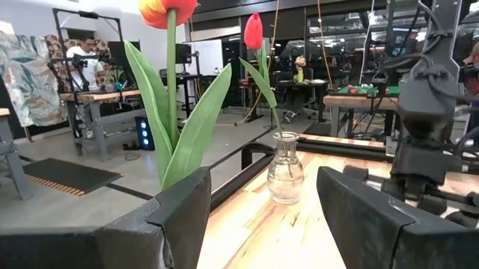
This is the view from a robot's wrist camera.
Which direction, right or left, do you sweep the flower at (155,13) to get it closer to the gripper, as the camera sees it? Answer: right
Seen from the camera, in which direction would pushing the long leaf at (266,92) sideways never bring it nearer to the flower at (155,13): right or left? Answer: right
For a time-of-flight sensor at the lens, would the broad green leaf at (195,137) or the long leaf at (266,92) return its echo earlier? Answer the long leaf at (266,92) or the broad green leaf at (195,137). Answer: the broad green leaf
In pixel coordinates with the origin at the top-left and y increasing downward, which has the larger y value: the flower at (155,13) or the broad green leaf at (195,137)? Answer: the broad green leaf
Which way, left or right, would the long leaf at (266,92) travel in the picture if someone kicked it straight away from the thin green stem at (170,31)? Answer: right
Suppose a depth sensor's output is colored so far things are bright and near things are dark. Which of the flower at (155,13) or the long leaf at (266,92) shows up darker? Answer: the flower
